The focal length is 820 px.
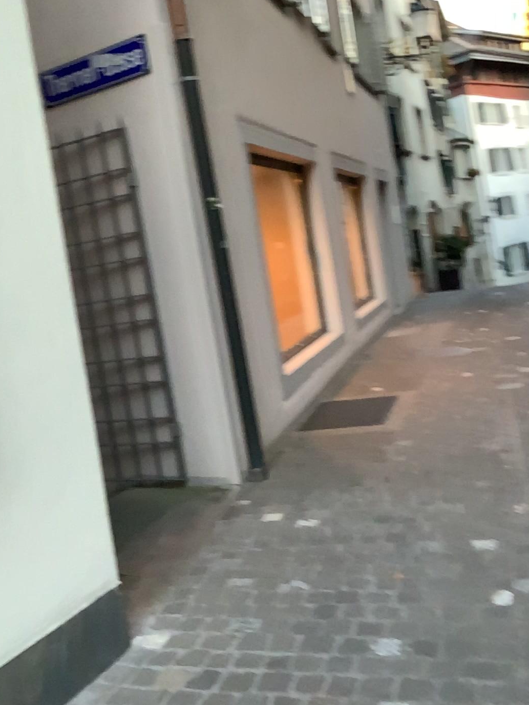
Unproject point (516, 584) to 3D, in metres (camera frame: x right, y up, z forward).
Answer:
(0.91, -0.84, 3.07)

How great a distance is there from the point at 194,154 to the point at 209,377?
4.08 ft

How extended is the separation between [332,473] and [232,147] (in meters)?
1.95

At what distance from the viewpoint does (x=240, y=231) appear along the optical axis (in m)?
4.73

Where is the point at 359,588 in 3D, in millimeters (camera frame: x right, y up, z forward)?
(356, -886, 3172)

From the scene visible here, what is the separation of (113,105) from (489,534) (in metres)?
3.11

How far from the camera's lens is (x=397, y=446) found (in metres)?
4.99

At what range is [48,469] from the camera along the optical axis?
102 inches

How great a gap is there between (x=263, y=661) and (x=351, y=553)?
887 millimetres

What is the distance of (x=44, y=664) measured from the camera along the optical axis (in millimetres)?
2508

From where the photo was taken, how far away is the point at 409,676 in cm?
255

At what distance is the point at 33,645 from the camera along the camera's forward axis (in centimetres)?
248

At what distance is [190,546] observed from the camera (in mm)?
3854

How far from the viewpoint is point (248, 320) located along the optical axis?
189 inches

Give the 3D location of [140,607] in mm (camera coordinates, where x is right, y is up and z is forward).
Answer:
(-477, -979, 3205)

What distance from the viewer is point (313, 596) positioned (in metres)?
3.15

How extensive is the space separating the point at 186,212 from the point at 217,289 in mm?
460
